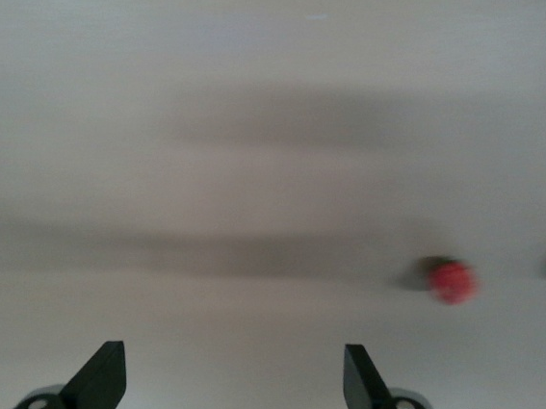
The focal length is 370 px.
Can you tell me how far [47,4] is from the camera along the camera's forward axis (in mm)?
193

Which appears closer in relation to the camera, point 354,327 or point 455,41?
point 455,41

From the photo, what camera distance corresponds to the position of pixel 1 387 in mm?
281

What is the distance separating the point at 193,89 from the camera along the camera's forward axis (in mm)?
216

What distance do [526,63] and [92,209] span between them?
28.4 cm

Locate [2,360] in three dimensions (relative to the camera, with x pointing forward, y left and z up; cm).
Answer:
(27.2, 20.6, -11.9)

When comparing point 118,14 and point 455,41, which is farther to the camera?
point 455,41

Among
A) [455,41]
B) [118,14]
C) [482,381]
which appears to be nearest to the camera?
[118,14]

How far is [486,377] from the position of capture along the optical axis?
0.330 m

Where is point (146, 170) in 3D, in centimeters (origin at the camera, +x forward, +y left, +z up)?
(23.1, 7.9, 2.1)

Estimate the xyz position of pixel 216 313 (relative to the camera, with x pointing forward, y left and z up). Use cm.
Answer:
(27.5, 4.3, -8.1)

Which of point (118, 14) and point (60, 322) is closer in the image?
point (118, 14)

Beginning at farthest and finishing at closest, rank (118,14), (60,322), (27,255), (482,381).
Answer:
(482,381) > (60,322) > (27,255) > (118,14)

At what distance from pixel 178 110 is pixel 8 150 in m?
0.105

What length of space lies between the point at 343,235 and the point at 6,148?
220 mm

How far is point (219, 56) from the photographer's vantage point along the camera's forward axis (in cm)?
21.1

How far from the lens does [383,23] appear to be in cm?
21.4

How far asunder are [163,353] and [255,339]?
0.073 metres

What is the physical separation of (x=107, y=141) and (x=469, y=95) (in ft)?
0.734

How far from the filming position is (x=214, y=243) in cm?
25.4

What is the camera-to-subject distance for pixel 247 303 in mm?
275

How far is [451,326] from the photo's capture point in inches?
11.95

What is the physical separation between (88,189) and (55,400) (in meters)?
0.153
